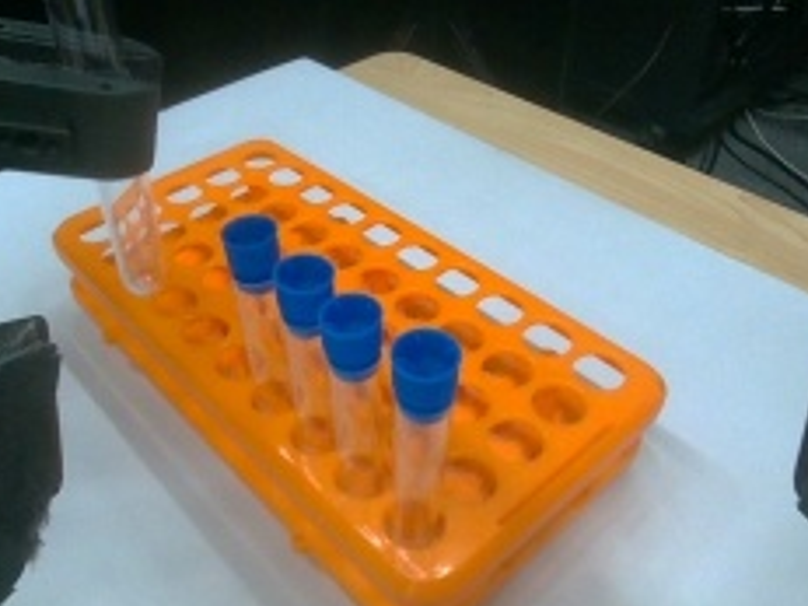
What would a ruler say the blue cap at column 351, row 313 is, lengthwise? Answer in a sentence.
My estimate is 2.1 centimetres.
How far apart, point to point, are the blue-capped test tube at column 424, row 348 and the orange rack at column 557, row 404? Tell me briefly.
Straight line: 10.6 centimetres.
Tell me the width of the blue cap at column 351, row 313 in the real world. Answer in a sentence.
It measures about 1.4 centimetres.
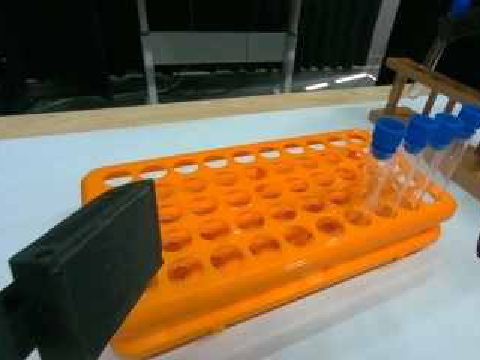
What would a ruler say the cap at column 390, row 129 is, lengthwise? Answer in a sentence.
My estimate is 2.4 centimetres.
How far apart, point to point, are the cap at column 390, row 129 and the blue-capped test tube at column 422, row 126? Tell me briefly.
Straight line: 1.8 centimetres.
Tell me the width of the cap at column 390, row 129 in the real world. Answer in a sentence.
It measures about 1.4 centimetres.
